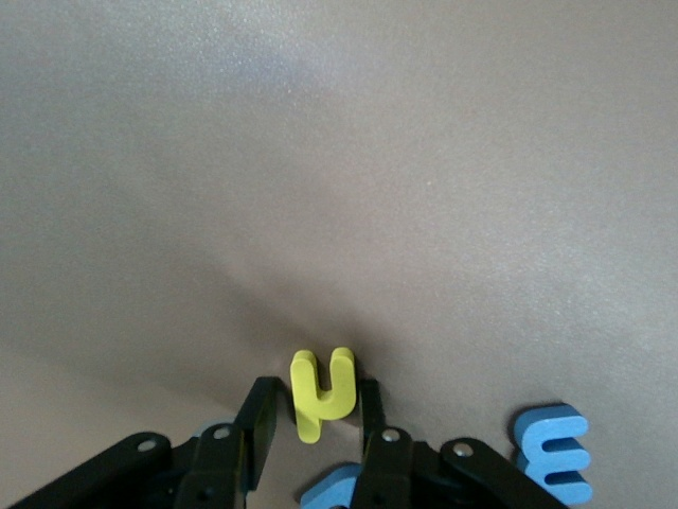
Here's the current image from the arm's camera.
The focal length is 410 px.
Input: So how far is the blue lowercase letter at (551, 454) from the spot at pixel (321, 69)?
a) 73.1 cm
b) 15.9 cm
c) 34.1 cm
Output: b
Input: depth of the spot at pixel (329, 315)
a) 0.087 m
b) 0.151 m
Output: b
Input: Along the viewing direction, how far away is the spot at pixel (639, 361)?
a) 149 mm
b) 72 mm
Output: a
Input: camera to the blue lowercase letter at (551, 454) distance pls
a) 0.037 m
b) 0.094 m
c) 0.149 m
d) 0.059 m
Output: c
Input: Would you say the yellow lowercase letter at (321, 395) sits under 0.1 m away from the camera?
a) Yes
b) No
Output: b
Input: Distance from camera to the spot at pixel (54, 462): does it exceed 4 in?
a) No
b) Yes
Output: b
